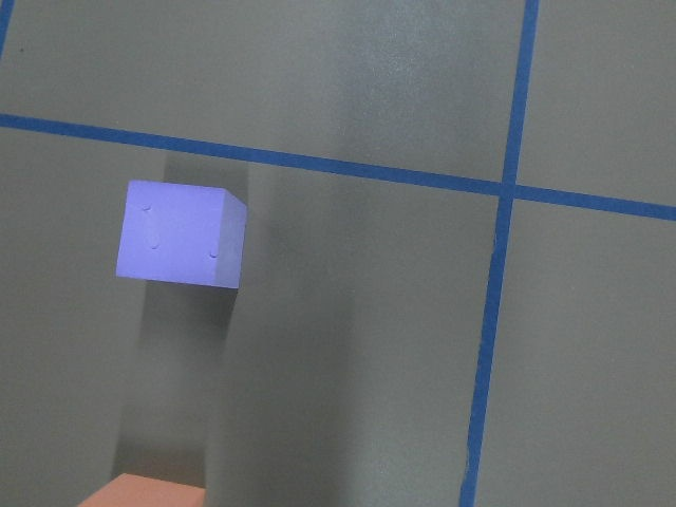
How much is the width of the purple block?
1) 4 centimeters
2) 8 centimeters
2
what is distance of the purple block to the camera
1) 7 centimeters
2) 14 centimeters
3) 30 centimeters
3
